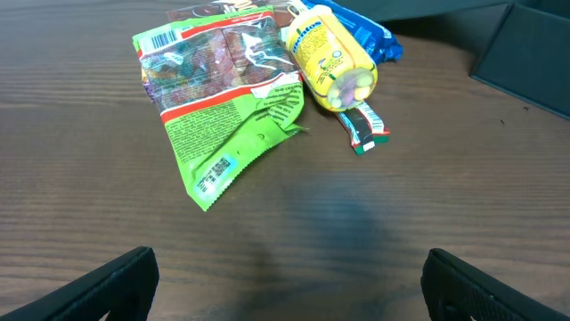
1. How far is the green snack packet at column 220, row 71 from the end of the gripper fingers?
Roughly 207 millimetres.
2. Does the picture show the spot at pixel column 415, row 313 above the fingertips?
No.
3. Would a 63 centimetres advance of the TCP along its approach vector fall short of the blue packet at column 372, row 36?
no
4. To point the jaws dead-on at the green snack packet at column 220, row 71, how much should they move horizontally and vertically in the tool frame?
The gripper should go 59 millimetres to the left and 30 millimetres up.
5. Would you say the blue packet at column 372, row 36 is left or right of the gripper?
Right, as far as I can tell.
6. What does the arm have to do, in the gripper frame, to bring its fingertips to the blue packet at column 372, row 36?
The TCP reaches the blue packet at column 372, row 36 after a tool-frame translation of 92 millimetres to the right, 56 millimetres up and 265 millimetres forward.
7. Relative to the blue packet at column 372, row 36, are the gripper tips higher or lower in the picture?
The gripper tips are lower in the picture.
